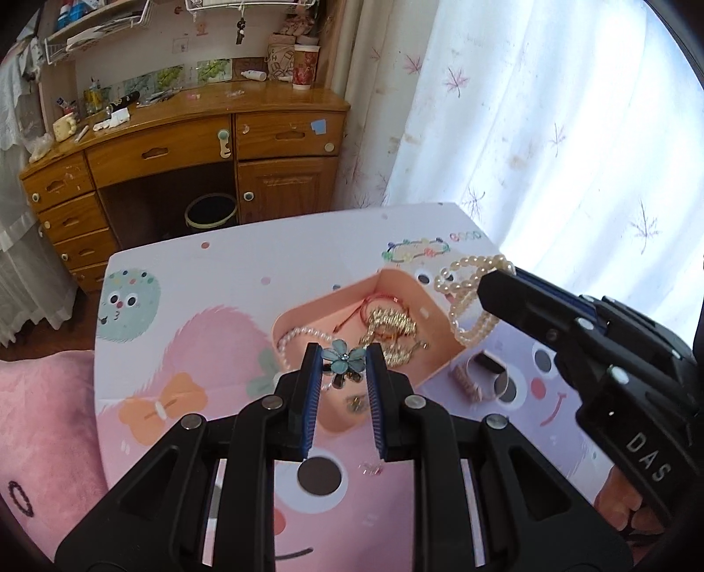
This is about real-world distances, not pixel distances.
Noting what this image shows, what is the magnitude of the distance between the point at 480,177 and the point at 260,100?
2.089 feet

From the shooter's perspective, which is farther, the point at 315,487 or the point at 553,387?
the point at 553,387

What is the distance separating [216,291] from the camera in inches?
12.16

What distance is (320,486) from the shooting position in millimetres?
193

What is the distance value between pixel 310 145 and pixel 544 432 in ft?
2.93

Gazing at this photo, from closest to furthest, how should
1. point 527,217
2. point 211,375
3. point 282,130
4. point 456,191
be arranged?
point 211,375, point 527,217, point 456,191, point 282,130

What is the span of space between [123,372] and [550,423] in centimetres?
54.6

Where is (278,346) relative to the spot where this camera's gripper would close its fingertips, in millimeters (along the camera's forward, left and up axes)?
(139, 70, -38)

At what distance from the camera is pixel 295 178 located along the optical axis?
846 mm

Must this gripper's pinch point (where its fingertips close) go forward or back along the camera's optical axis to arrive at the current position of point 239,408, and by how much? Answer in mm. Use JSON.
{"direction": "forward", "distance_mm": 98}

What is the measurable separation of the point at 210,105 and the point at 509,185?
2.521 feet

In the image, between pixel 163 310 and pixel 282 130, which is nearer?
pixel 163 310

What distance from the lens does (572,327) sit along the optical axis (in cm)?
6.8

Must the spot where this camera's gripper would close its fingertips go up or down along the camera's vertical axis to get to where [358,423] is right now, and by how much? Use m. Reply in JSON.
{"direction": "down", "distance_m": 0.108}

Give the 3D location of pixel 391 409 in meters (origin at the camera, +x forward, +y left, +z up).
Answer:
(0.077, -0.014, -0.042)

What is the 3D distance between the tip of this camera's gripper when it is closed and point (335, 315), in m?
0.18

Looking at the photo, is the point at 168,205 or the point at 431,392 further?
the point at 168,205

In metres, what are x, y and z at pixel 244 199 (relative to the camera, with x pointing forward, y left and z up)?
(0.831, 0.336, 0.256)

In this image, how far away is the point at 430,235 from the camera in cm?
44.9

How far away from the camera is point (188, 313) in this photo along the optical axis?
282 millimetres

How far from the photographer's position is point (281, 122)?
677 millimetres

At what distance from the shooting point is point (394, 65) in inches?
19.60

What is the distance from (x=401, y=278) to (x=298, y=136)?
0.63m

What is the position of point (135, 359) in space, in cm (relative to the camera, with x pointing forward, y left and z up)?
(22.9, 23.9, -9.5)

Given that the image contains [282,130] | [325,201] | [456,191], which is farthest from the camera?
[325,201]

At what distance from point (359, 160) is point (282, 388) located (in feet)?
2.53

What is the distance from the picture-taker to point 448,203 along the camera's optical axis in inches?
21.30
